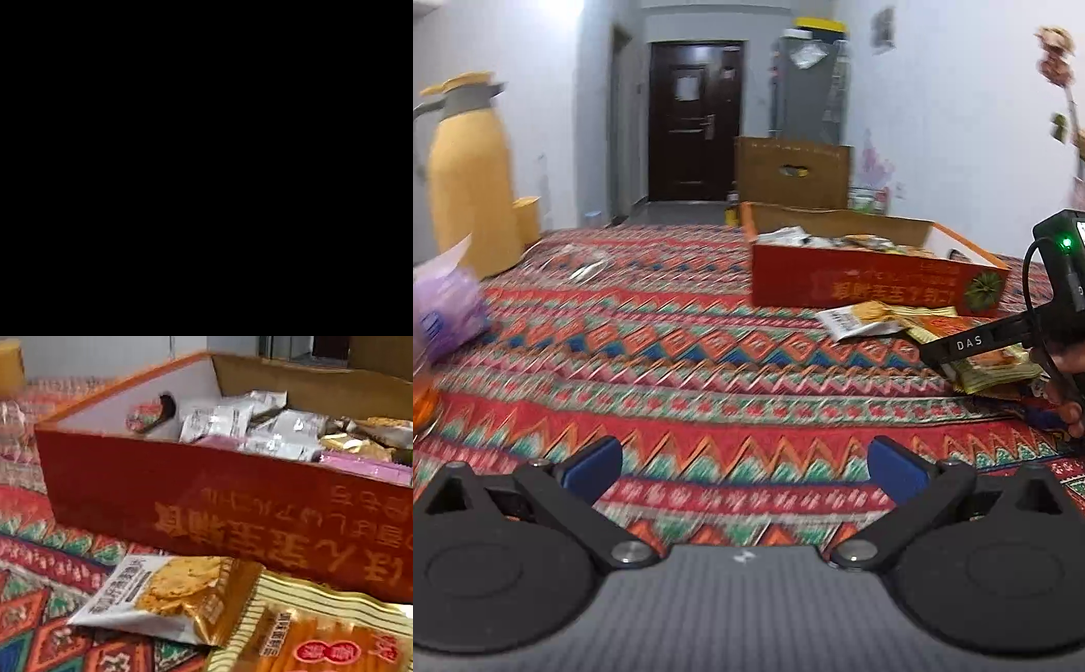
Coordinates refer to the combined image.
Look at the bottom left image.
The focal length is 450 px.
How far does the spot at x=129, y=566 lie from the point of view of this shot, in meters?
0.241
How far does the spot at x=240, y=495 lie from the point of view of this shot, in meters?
0.211
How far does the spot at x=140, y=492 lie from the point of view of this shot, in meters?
0.240
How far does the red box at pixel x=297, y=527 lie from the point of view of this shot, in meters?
0.205
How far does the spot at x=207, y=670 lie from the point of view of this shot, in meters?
0.170
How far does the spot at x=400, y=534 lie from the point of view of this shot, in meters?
0.180
